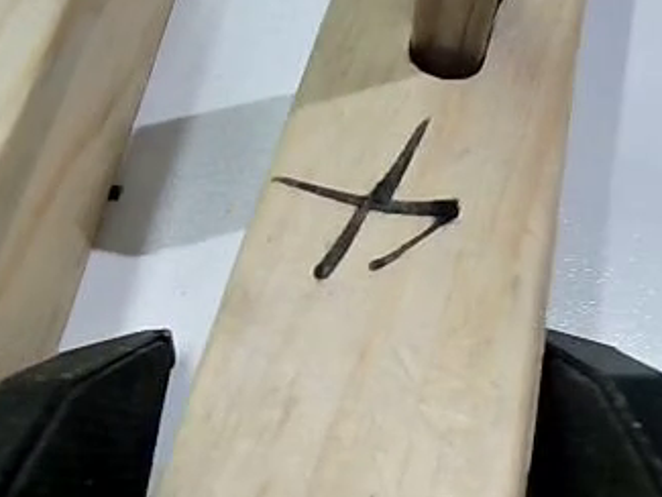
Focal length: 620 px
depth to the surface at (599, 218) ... 110 mm.
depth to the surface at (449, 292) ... 80 mm.
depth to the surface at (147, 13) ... 138 mm.
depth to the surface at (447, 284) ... 81 mm.
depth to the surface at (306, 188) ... 91 mm.
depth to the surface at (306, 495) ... 69 mm.
